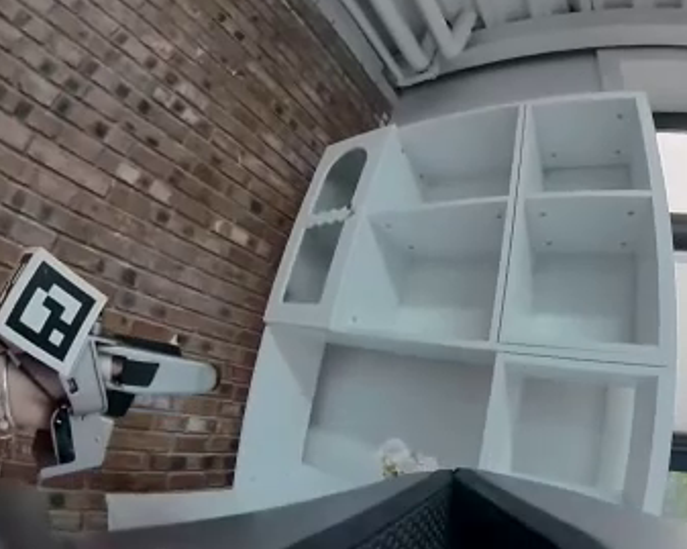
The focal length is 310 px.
Looking through the camera, point (632, 229) is about 46 cm away.
A straight line from point (541, 41) to point (249, 217) would be 142 cm long.
The camera sees point (263, 103) at a depth of 109 cm.
